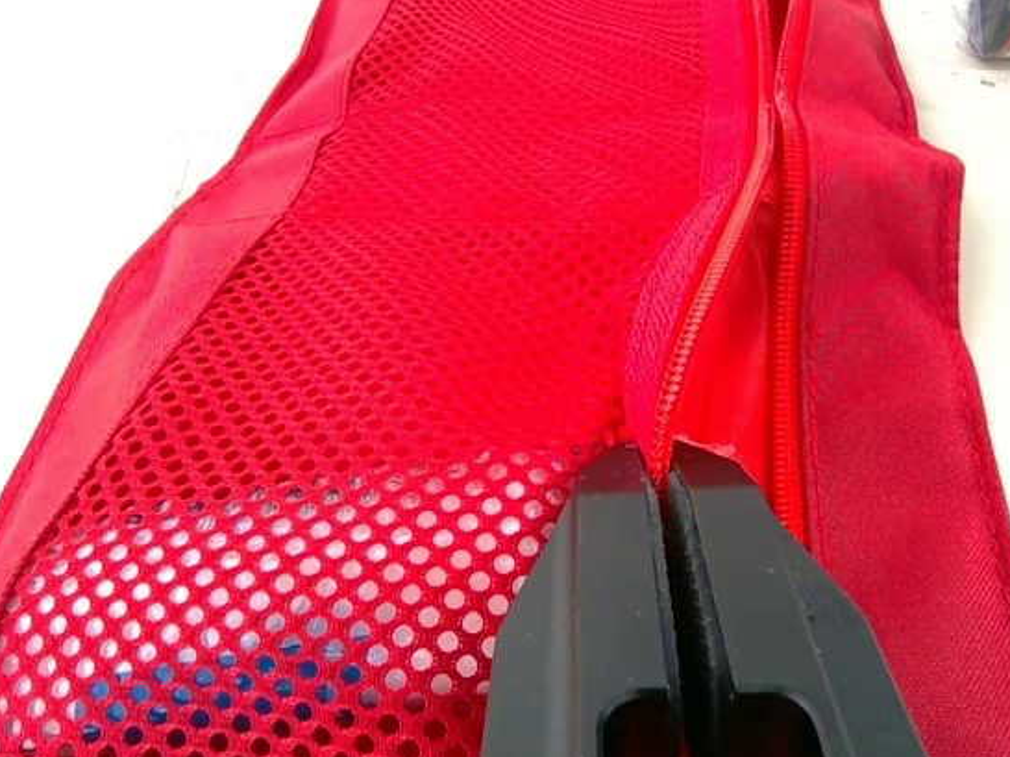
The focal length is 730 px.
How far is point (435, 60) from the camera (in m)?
0.180
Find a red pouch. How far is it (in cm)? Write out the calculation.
Location: (454, 285)
Edge pixels: (56, 396), (977, 396)
Size in the image = 977 − 56 = 921 px
Physical size ≈ 18.5 cm
Distance from the camera = focal length × physical size / size in the image = 730 × 18.5 / 921 = 14.7 cm
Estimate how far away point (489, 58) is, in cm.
17.7
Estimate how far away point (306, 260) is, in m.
0.144
